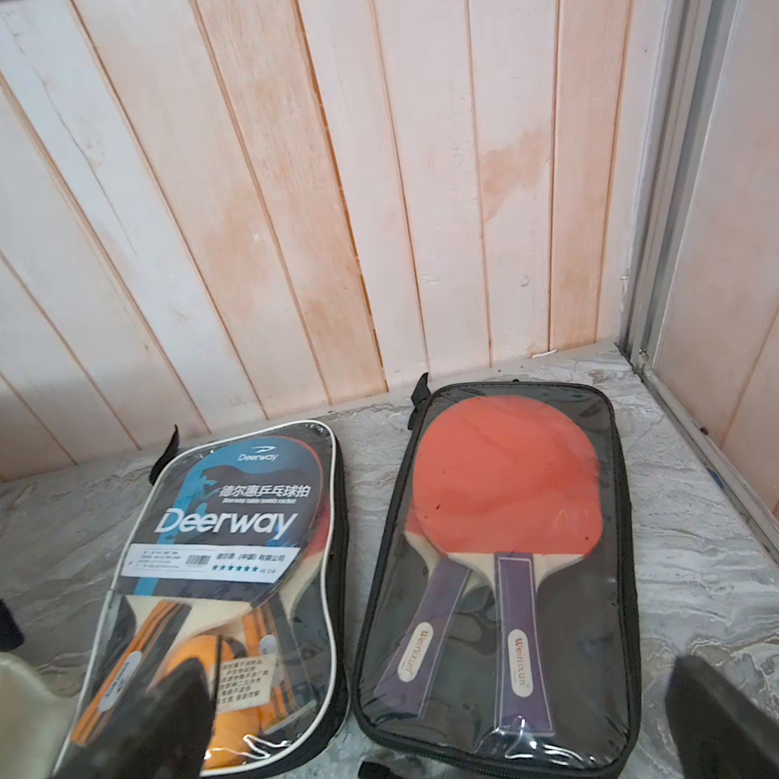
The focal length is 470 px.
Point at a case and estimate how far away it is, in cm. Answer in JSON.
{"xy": [497, 684], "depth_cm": 27.8}
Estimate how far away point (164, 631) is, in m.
0.326
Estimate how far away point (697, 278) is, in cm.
44.1
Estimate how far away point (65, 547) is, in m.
0.430
